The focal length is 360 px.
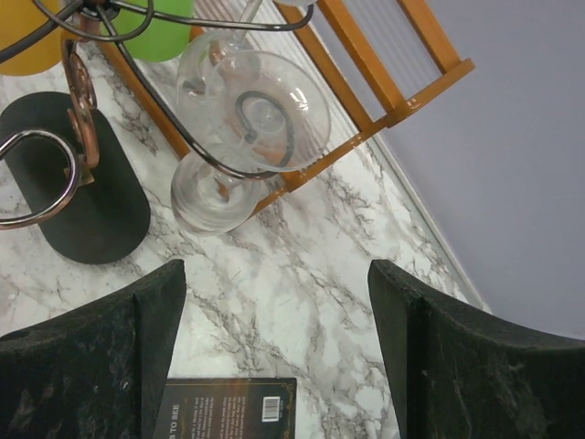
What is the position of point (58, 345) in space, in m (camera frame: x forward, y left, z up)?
(0.067, 0.044, -0.023)

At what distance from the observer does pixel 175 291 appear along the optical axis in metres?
0.135

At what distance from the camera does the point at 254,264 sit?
0.518 metres

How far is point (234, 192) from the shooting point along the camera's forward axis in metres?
0.265

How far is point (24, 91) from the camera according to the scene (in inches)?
17.18

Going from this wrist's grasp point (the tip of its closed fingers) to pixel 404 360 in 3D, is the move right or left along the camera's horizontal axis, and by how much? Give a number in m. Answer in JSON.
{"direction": "right", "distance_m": 0.039}

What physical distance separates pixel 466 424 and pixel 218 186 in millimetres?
218

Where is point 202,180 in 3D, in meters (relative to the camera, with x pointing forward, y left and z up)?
(0.260, 0.066, 0.029)

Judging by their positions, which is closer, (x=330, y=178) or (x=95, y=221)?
(x=95, y=221)

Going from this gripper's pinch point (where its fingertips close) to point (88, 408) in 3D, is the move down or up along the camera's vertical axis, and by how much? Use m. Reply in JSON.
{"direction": "down", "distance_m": 0.022}

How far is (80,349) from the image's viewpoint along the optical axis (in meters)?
0.073

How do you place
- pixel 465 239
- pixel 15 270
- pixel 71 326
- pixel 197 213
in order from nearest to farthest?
pixel 71 326, pixel 197 213, pixel 15 270, pixel 465 239

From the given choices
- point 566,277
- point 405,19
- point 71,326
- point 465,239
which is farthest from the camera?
point 465,239

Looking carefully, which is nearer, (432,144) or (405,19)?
(405,19)

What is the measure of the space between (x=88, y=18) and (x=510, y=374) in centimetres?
22.4

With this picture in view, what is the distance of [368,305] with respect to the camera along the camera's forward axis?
1.918 feet

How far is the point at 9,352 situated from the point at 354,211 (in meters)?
0.568

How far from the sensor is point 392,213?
63.7cm

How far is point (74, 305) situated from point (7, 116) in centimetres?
22.9

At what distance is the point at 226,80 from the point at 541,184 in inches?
19.49

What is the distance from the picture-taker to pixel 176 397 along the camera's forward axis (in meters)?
0.442

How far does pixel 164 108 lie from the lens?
175 millimetres

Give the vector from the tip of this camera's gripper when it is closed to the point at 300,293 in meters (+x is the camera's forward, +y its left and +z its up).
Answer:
(0.390, -0.016, -0.089)

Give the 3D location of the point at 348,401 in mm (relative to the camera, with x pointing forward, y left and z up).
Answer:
(540, -82, -272)

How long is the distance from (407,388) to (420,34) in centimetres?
31.2

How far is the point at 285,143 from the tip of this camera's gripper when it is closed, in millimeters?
73

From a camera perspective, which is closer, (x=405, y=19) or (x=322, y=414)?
(x=405, y=19)
